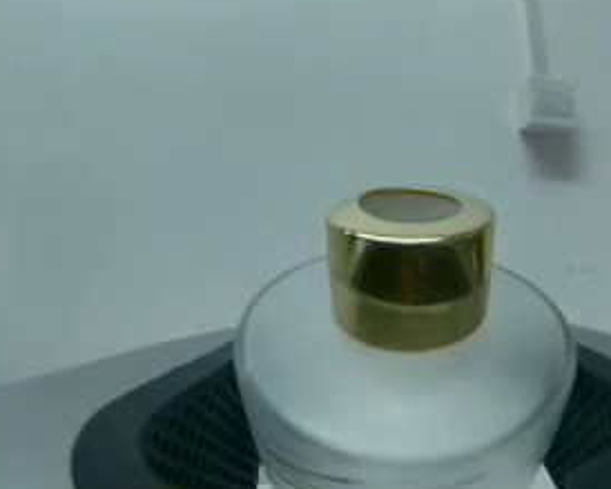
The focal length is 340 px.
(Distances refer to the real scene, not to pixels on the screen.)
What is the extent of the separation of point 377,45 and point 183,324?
53.0 centimetres

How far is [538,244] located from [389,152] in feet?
0.91

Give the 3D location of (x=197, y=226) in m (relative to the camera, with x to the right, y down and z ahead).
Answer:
(-0.163, -0.023, 0.522)

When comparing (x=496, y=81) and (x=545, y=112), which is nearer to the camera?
(x=545, y=112)

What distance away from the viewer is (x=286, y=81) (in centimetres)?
49.6

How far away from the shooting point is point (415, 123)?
466mm

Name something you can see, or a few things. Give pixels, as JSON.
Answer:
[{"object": "gold cap", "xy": [406, 269]}, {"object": "bottle", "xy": [398, 452]}]

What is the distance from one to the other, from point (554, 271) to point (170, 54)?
0.73 meters

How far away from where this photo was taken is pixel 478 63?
1.458 feet

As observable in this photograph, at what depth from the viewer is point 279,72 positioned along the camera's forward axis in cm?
49.8

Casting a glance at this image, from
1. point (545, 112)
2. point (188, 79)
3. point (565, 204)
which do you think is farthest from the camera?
point (188, 79)

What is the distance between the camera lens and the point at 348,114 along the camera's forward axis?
1.582 feet

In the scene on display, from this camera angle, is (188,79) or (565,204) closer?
(565,204)

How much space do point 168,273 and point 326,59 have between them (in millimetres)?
412

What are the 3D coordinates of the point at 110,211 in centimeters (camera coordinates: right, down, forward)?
(-32.0, -4.3, 54.7)

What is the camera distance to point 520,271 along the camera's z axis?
45.0 centimetres

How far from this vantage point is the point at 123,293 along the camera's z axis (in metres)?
0.55

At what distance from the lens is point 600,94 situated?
40.9cm
